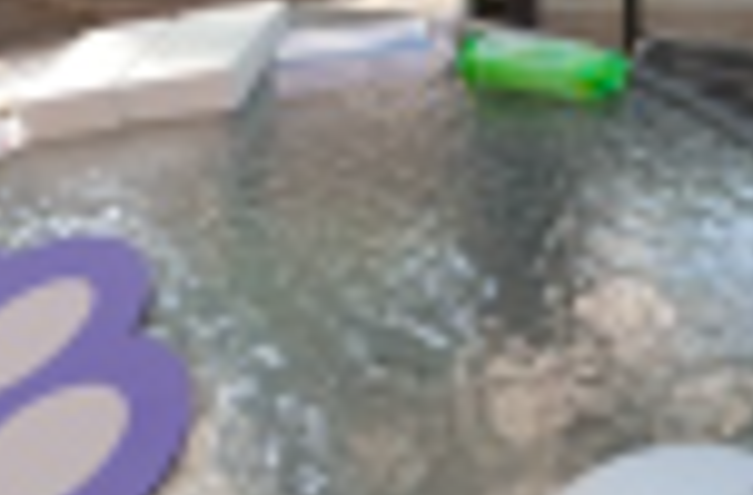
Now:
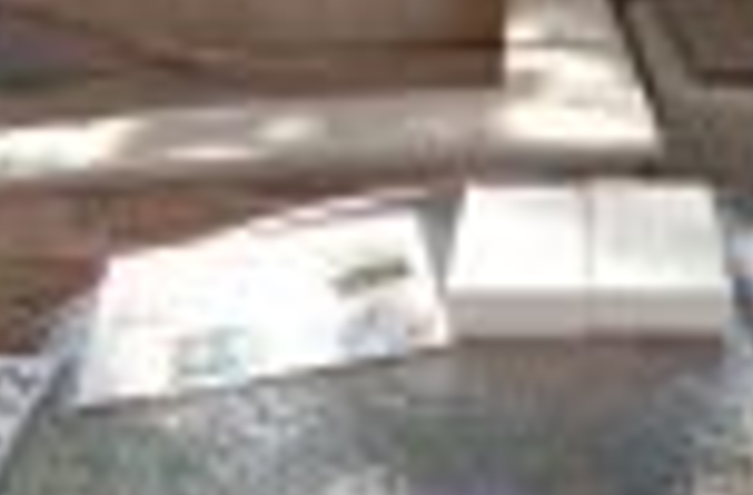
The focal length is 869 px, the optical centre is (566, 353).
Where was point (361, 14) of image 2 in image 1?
out of view
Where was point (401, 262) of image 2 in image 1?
[31, 99]
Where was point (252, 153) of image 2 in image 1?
hidden
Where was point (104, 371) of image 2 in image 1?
out of view
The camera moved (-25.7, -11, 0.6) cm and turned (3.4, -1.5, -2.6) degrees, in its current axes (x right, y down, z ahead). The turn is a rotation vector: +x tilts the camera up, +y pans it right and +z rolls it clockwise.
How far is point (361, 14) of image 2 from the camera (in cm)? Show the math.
Same point in image 1: out of view, so can't triangulate
Estimated depth ≈ 292.4 cm
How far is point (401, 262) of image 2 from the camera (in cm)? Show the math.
Same point in image 1: (31, 99)
Lens distortion: too large to triangulate
Estimated depth ≈ 52.4 cm
